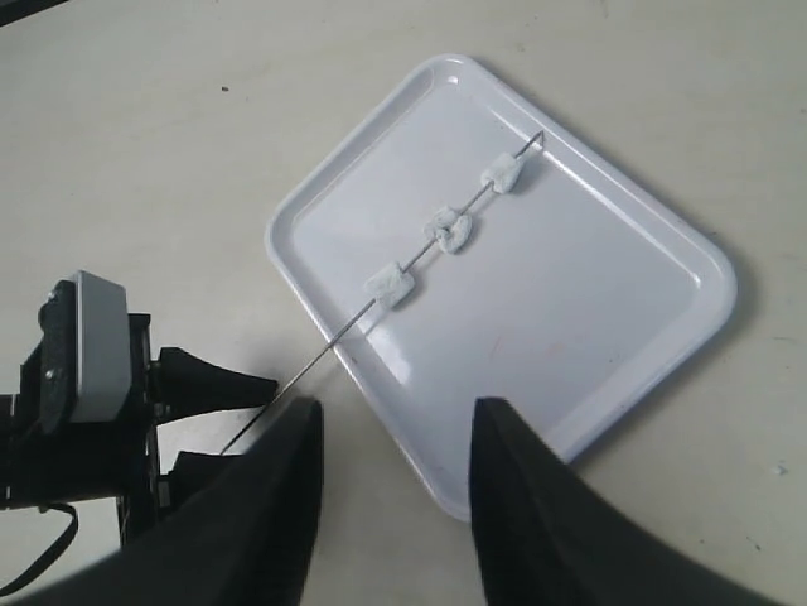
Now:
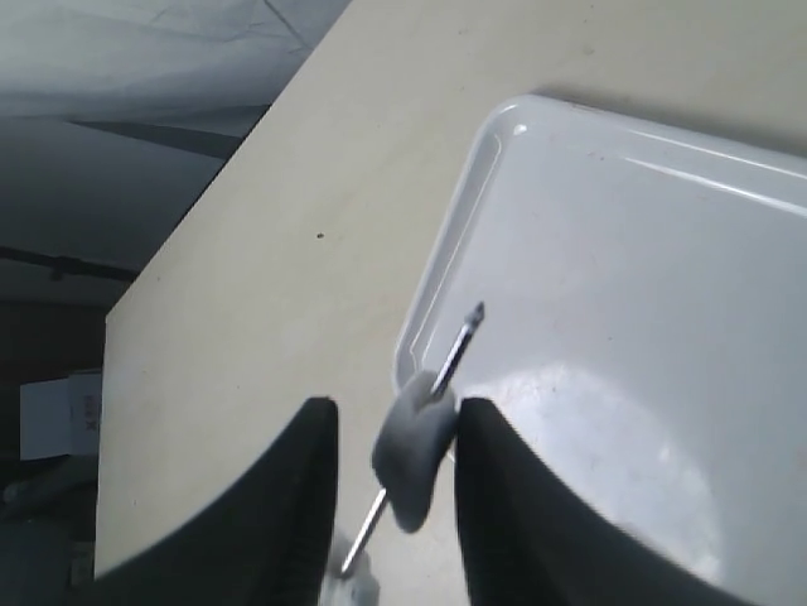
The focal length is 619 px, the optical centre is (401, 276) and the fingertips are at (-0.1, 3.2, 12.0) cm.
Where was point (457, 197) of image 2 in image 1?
[381, 110]
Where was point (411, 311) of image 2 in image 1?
[302, 185]
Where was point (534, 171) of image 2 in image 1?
[450, 115]
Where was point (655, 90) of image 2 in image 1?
[554, 95]
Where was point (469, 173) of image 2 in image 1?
[396, 97]
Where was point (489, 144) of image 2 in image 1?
[423, 80]
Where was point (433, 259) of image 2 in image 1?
[341, 151]
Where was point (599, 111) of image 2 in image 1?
[514, 92]
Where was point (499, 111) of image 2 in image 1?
[442, 59]
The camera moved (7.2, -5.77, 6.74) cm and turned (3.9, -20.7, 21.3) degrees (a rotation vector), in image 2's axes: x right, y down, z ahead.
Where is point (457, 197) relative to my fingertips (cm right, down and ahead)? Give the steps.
In image 1: (381, 110)
Lens distortion: small
With the camera's turn undone = (381, 110) rotated by (-3.9, 20.7, -21.3) degrees = (551, 125)
Parallax in x = 551 - 457 = 94 px
Pixels from centre = 551 - 401 = 150 px
Depth = (focal length * move right - pixels from centre * move ahead) / parallax = (619 * 7.2 - 150 * 6.74) / 94 = (4456.8 - 1011) / 94 = 3445.8 / 94 = 36.7 cm
Right of the camera = (x - centre x) * depth / focal length = (457 - 401) * 36.7 / 619 = 3.3 cm
Down from the camera = (y - centre y) * depth / focal length = (197 - 276) * 36.7 / 619 = -4.7 cm
Offset = (right, down, depth) - fingertips = (3.3, -4.7, 36.7) - (-0.1, 3.2, 12.0) = (3.4, -7.9, 24.7) cm
Between the fingers? no
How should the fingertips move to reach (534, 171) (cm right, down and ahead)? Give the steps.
In image 1: (450, 115)
Lens distortion: small
With the camera's turn undone = (450, 115) rotated by (-3.9, 20.7, -21.3) degrees = (623, 97)
Parallax in x = 623 - 534 = 89 px
Pixels from centre = 623 - 401 = 222 px
Depth = (focal length * move right - pixels from centre * move ahead) / parallax = (619 * 7.2 - 222 * 6.74) / 89 = (4456.8 - 1496.28) / 89 = 2960.52 / 89 = 33.3 cm
Right of the camera = (x - centre x) * depth / focal length = (534 - 401) * 33.3 / 619 = 7.2 cm
Down from the camera = (y - centre y) * depth / focal length = (171 - 276) * 33.3 / 619 = -5.6 cm
Offset = (right, down, depth) - fingertips = (7.2, -5.6, 33.3) - (-0.1, 3.2, 12.0) = (7.3, -8.8, 21.3) cm
Between the fingers? no
